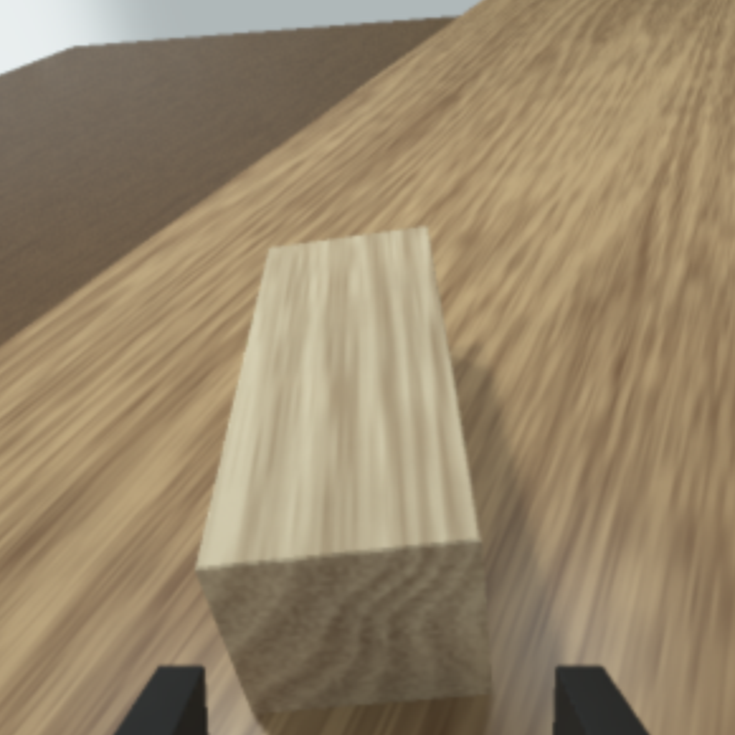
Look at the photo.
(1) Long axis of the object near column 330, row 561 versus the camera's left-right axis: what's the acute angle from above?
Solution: 90°.
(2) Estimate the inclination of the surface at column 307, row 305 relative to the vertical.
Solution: 90°.
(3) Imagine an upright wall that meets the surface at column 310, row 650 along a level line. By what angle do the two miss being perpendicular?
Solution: 90°.
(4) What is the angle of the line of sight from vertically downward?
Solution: 58°.
